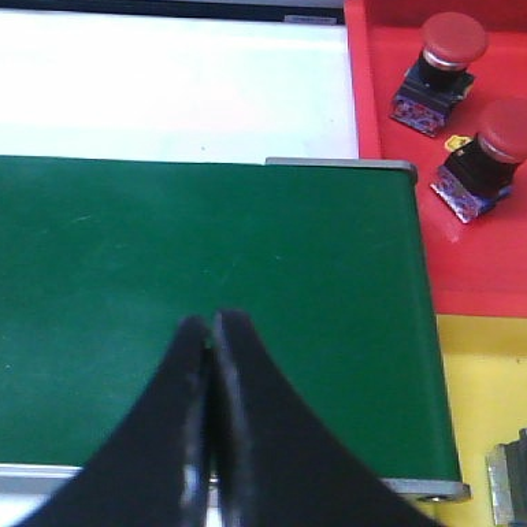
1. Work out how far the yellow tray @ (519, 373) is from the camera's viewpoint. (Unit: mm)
approximately 361 mm
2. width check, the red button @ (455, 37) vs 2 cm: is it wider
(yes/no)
yes
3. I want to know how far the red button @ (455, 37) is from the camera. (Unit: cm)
approximately 38.5 cm
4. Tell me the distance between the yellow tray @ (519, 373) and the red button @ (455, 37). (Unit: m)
approximately 0.187 m
